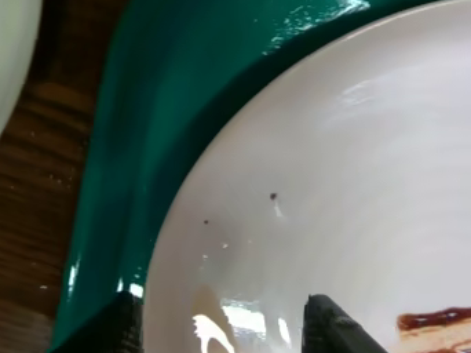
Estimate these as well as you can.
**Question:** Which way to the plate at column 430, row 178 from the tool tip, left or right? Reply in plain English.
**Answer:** I'm going with right.

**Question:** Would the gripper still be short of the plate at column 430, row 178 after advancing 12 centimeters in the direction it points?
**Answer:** No

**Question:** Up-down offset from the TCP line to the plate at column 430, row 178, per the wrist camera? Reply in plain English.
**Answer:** You need 0.7 centimeters up.

